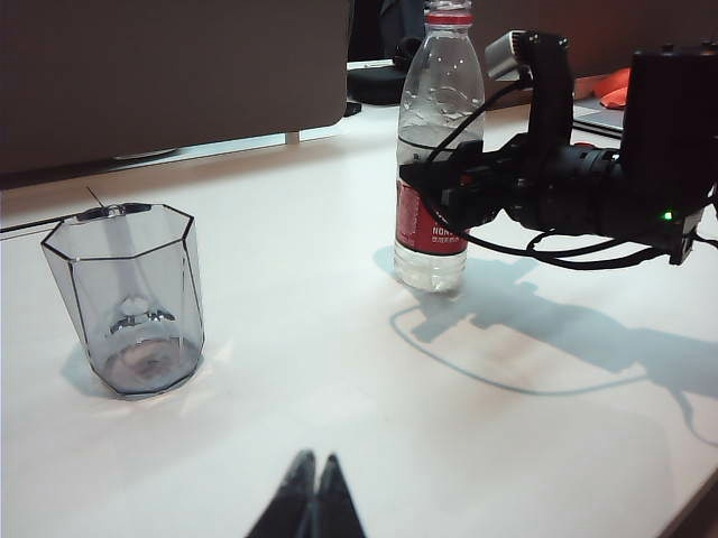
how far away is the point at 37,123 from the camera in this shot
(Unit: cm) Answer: ~60.2 cm
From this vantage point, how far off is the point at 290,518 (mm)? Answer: ~80 mm
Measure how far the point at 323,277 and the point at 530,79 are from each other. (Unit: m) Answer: ~0.232 m
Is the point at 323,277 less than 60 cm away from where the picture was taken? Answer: yes
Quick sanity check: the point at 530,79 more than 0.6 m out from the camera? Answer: no
